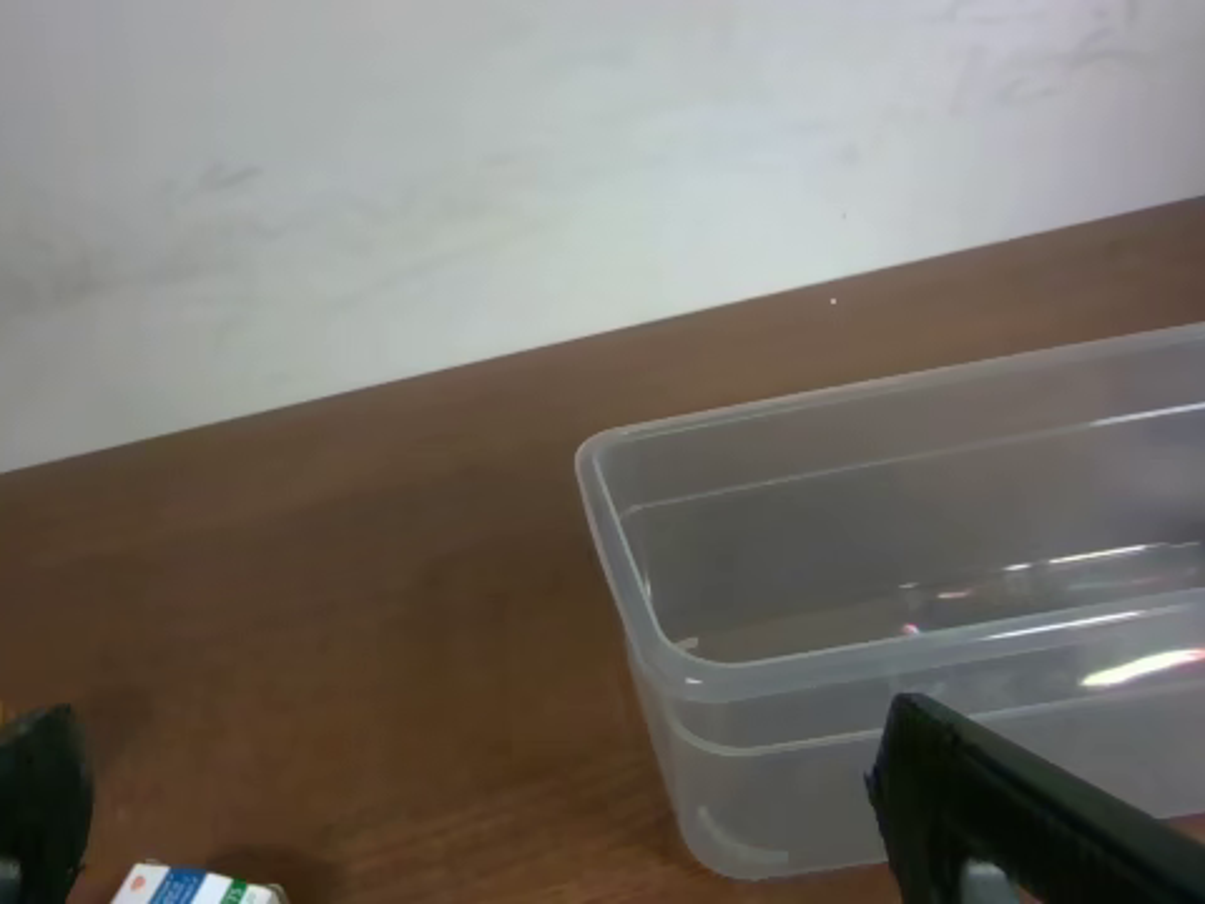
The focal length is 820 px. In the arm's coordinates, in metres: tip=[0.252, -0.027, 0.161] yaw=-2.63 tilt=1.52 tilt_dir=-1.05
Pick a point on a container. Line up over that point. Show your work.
Container: at (930, 531)
Going straight down, the gripper lands: below the picture
Gap right in the picture: about 0.161 m
Gap up in the picture: about 0.211 m
Picture right, in the arm's axes = (cos(yaw), sin(yaw)) = (cos(-2.63), sin(-2.63)) = (-0.872, -0.490)
Picture up, in the arm's axes = (-sin(yaw), cos(yaw)) = (0.490, -0.872)
Move = gap right * picture right + gap up * picture up = 0.161 * (-0.872, -0.490) + 0.211 * (0.490, -0.872) = (-0.037, -0.263) m
Target = tip + move = (0.252, -0.027) + (-0.037, -0.263) = (0.215, -0.290) m
Length of the move = sqrt((-0.037)^2 + (-0.263)^2) = 0.266 m
Lined up to begin with (within 0.02 m)? 0.266 >= 0.02, so no
